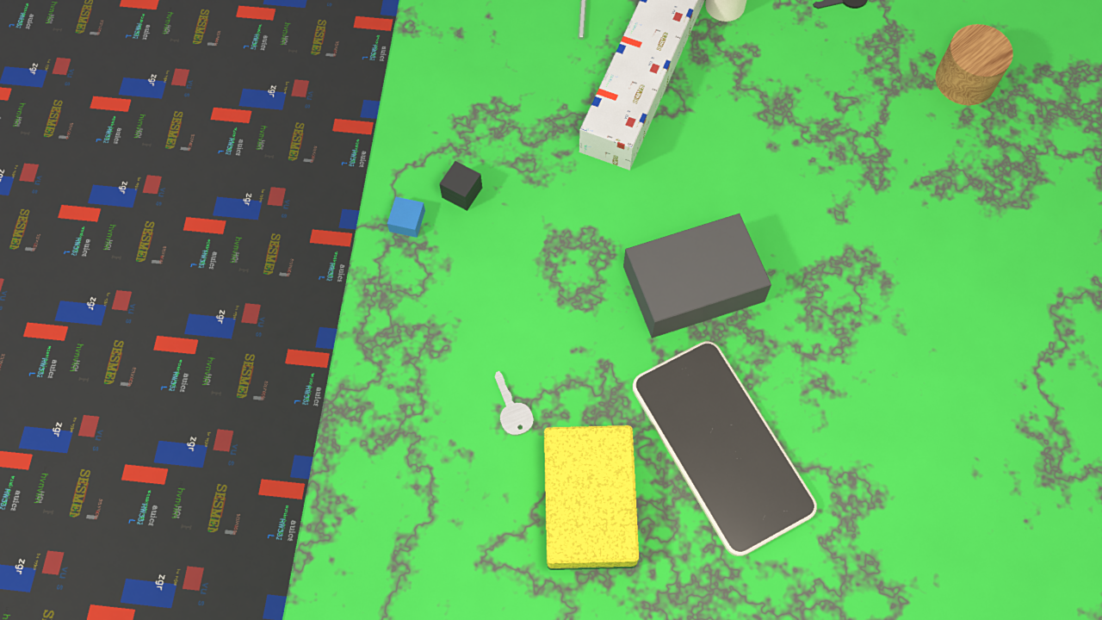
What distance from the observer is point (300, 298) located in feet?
5.669

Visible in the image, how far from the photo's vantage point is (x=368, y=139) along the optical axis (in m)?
1.824

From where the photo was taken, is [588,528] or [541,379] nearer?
[588,528]

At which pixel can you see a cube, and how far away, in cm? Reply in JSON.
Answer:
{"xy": [461, 185], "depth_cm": 97.5}

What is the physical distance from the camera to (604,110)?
98.5cm

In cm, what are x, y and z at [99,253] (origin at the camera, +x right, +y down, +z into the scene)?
(-64.4, -8.0, 175.5)

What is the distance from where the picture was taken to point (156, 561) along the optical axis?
158.9 centimetres

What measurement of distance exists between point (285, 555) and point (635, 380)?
820 millimetres

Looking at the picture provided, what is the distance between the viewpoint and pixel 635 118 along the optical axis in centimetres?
98.2

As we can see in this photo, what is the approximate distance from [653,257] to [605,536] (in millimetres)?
216

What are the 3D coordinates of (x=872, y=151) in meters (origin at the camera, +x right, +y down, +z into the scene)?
(0.264, -0.131, 1.012)

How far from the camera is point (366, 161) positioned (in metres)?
1.810

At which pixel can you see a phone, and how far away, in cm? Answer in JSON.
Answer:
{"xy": [724, 449], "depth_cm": 90.8}

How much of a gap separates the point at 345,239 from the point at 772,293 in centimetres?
92.9

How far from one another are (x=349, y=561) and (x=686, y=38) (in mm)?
512

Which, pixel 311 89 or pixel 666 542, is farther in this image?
pixel 311 89

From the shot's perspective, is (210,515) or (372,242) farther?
(210,515)

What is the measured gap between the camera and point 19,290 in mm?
1734

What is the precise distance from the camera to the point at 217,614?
1563 mm
